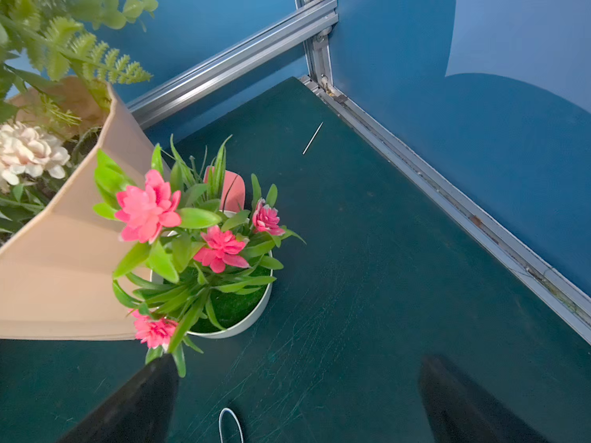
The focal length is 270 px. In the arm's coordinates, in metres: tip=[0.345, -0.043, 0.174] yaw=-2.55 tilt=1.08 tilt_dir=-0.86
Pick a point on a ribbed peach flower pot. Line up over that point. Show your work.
Ribbed peach flower pot: at (37, 292)
Where the gripper would land: (339, 405)
Offset right in the image ≈ -0.173 m
Offset up in the image ≈ 0.050 m
Image right, in the arm's axes = (cos(yaw), sin(yaw)) = (cos(-2.55), sin(-2.55)) = (-0.830, -0.558)
Image up, in the arm's axes = (-sin(yaw), cos(yaw)) = (0.558, -0.830)
Move = offset right * image right + offset up * image up = -0.173 * (-0.830, -0.558) + 0.050 * (0.558, -0.830) = (0.171, 0.055) m
Goal = tip + move = (0.345, -0.043) + (0.171, 0.055) = (0.516, 0.012) m
Distance to move = sqrt(0.171^2 + 0.055^2) = 0.180 m
Lined up to begin with (within 0.02 m)? 0.180 >= 0.02, so no
